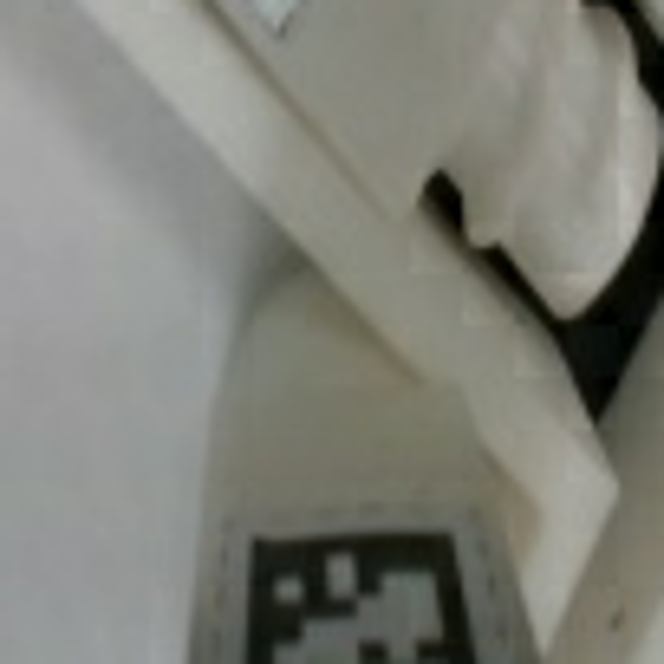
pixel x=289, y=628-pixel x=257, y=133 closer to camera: Pixel x=289, y=628
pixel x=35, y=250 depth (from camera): 0.140 meters
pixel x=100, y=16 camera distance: 0.113 meters
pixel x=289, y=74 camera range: 0.115 meters
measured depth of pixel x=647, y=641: 0.133 meters
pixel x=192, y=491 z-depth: 0.148 meters
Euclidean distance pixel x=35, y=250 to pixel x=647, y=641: 0.086 meters
